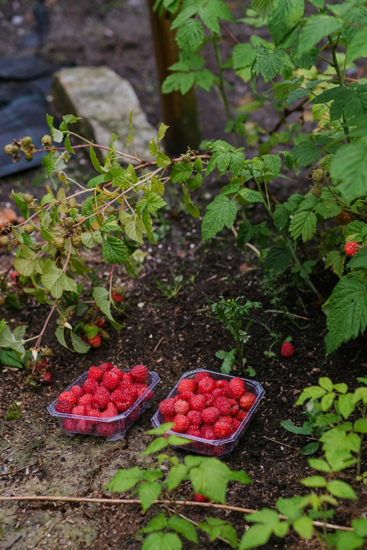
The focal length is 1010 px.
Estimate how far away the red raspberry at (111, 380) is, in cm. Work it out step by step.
Edge pixels: (110, 370), (110, 390)
Actual span ~ 2.8 cm
Span in the image = 390 - 370 = 20 px
Depth = focal length * actual span / span in the image = 1010 * 2.8 / 20 = 141.4 cm
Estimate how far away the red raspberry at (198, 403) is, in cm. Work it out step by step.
Edge pixels: (199, 394), (199, 411)
Actual span ~ 2.4 cm
Span in the image = 411 - 394 = 17 px
Depth = focal length * actual span / span in the image = 1010 * 2.4 / 17 = 142.6 cm
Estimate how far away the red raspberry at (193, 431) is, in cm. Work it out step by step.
Edge pixels: (185, 432), (201, 432)
Actual span ~ 2.1 cm
Span in the image = 201 - 185 = 16 px
Depth = focal length * actual span / span in the image = 1010 * 2.1 / 16 = 132.6 cm
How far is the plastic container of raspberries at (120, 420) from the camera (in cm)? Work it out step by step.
Edge pixels: (47, 407), (150, 406)
Actual span ~ 14.6 cm
Span in the image = sqrt((150 - 47)**2 + (407 - 406)**2) = 103 px
Depth = focal length * actual span / span in the image = 1010 * 14.6 / 103 = 143.2 cm
